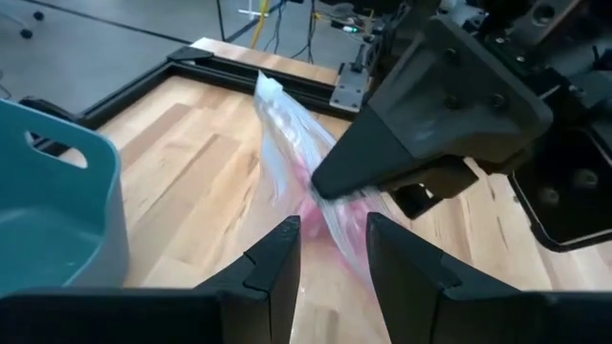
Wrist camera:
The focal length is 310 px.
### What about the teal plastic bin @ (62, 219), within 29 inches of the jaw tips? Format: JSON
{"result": true}

